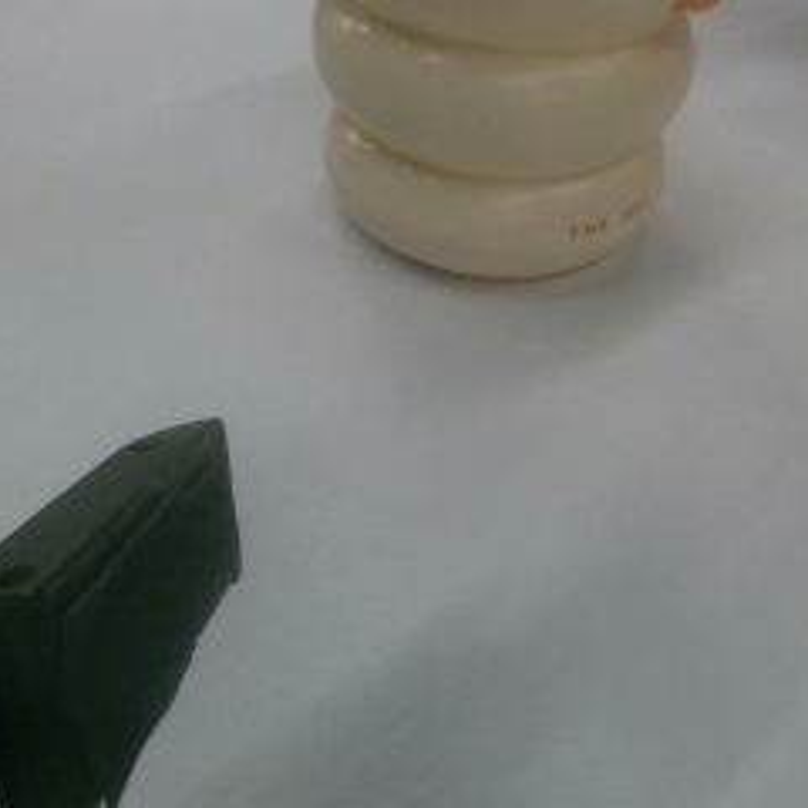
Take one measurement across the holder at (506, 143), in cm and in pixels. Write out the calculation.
Physical size ≈ 9.2 cm
Opposite edges: (324, 139), (661, 139)
Apparent size = 661 - 324 = 337 px
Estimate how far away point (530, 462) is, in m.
0.170
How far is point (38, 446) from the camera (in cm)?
16.2
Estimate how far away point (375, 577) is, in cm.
14.8
